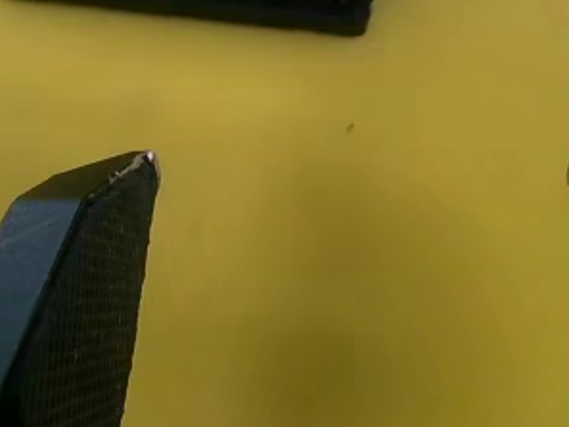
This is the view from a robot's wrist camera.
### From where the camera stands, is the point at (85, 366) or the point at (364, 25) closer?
point at (85, 366)

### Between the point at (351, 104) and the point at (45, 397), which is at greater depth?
point at (351, 104)

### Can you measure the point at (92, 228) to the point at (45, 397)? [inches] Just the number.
0.7

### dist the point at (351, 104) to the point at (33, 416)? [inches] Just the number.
5.2

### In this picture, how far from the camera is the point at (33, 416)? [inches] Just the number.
2.5

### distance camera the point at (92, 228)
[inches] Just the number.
3.0

